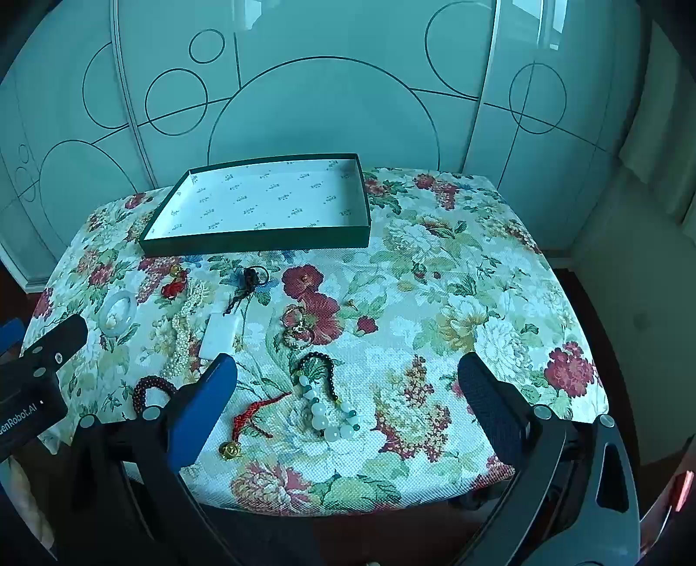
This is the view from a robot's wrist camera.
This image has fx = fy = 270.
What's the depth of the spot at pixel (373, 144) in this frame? about 48.8 centimeters
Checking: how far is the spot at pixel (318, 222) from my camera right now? about 36.8 centimeters
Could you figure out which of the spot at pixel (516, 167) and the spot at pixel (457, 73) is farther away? the spot at pixel (516, 167)
